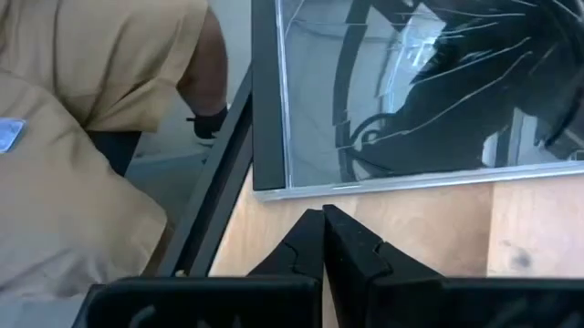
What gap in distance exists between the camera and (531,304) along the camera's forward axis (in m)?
0.035

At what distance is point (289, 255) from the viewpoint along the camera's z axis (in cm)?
6.7

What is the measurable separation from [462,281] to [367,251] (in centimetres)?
3.4

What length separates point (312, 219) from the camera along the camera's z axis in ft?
0.297

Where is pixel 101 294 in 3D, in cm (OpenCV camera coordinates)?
(-2.3, 1.5, 3.5)

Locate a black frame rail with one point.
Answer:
(227, 154)

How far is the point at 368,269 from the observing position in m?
0.061

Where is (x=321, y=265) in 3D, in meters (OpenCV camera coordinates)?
(0.006, 0.022, 0.065)

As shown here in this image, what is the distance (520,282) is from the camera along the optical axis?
35mm

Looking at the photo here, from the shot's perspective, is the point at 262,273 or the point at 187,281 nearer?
the point at 187,281

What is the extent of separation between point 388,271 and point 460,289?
0.026 meters

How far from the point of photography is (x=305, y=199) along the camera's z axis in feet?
0.394

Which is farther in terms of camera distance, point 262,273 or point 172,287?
point 262,273

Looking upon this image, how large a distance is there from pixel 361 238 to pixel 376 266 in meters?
0.014

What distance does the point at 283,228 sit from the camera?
0.117m

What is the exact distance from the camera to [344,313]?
7.7cm
